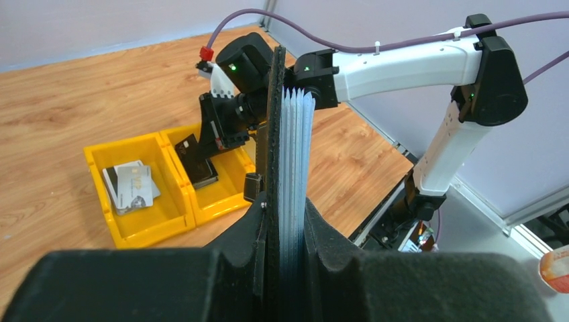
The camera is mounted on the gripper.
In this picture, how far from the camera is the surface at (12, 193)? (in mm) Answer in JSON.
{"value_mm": 457}

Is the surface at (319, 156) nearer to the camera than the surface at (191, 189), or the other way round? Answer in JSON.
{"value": "surface at (191, 189)"}

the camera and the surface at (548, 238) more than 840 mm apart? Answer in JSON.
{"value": true}

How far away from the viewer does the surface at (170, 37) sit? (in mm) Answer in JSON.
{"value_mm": 815}

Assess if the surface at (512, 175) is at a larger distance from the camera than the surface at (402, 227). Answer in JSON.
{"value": true}

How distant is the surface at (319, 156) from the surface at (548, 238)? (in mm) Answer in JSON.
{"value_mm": 2326}

